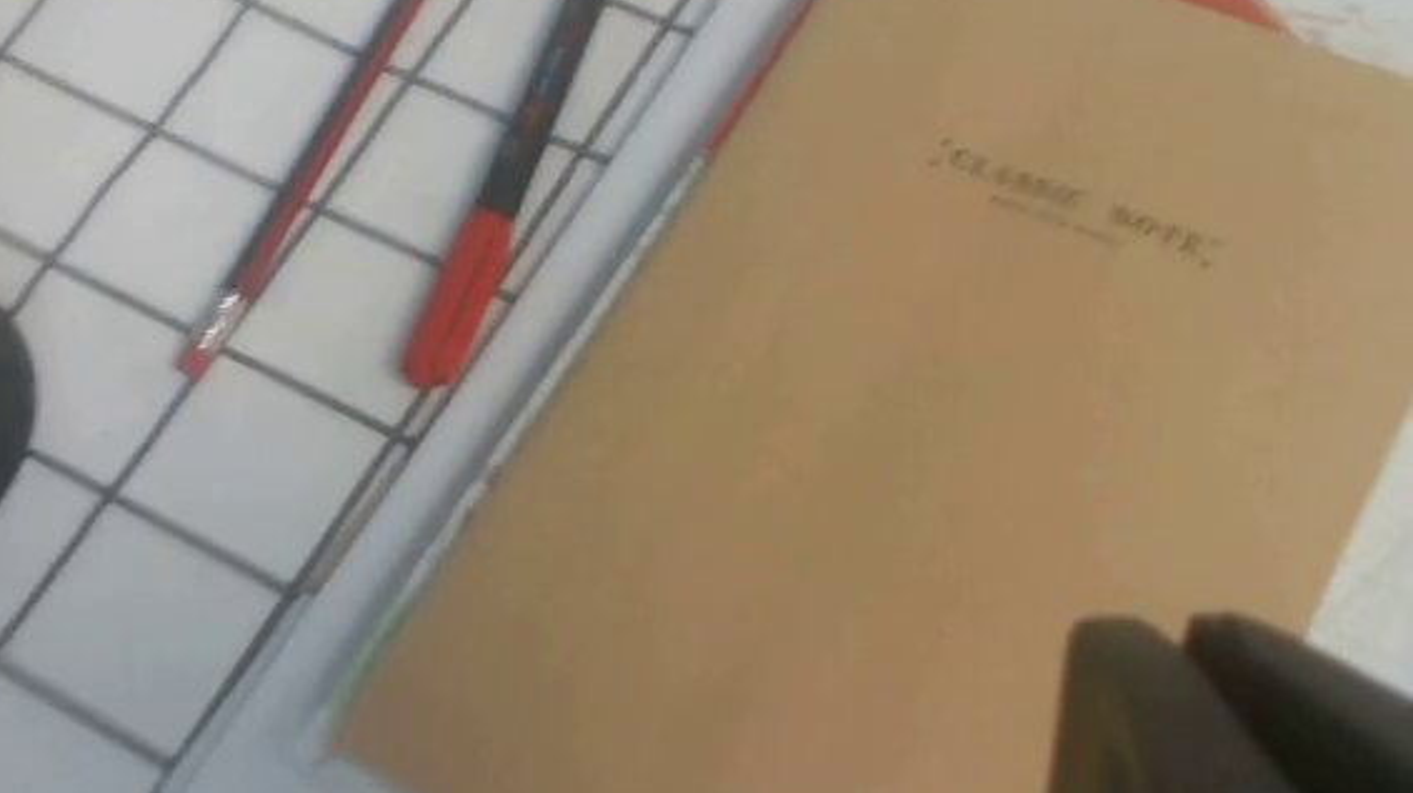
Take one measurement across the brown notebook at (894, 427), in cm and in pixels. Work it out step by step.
Physical size ≈ 12.6 cm
Edge pixels: (639, 273), (1198, 610)
Size in the image = √((1198 - 639)² + (610 - 273)²) = 653 px
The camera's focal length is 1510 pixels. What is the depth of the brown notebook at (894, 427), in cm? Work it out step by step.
Depth = focal length · physical size / size in the image = 1510 · 12.6 / 653 = 29.1 cm
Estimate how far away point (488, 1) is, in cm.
37.5
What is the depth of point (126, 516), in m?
0.328
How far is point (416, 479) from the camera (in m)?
0.322
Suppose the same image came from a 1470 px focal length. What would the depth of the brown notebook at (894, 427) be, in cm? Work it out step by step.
Depth = focal length · physical size / size in the image = 1470 · 12.6 / 653 = 28.4 cm
